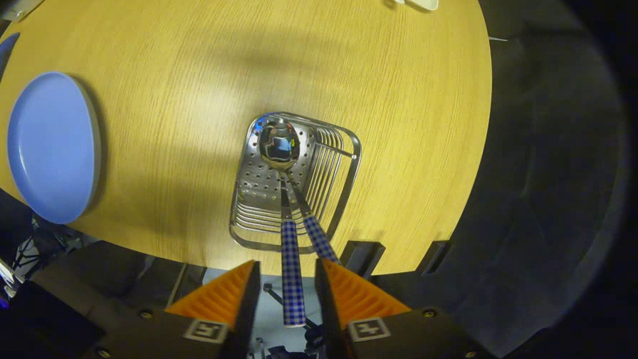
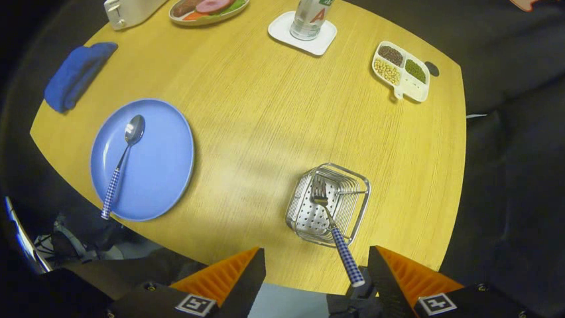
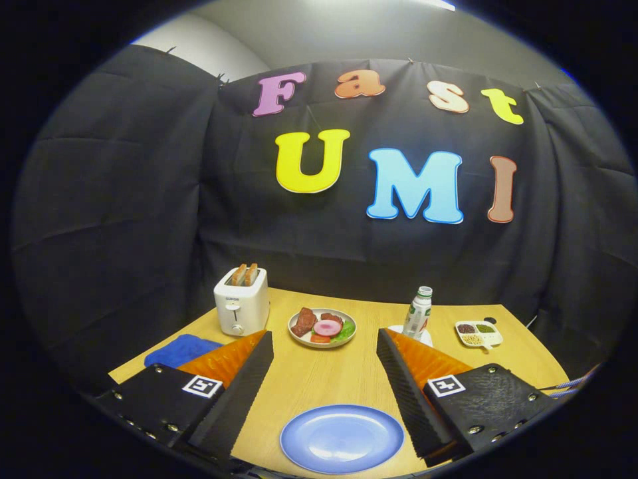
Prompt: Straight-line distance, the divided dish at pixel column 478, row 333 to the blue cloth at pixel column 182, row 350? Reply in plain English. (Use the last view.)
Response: 80.7 centimeters or so.

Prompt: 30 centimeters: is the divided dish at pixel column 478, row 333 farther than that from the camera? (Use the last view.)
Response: yes

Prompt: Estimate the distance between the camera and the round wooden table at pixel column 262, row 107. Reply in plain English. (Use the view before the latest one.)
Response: About 34.3 centimeters from the camera.

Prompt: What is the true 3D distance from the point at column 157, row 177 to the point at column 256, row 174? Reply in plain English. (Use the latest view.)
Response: ~45.1 centimeters

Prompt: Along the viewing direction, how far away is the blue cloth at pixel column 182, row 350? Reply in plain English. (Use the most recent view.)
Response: Somewhere near 34.8 centimeters.

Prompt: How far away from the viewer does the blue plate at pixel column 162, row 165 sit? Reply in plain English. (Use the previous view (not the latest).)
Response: Roughly 29.5 centimeters from the viewpoint.

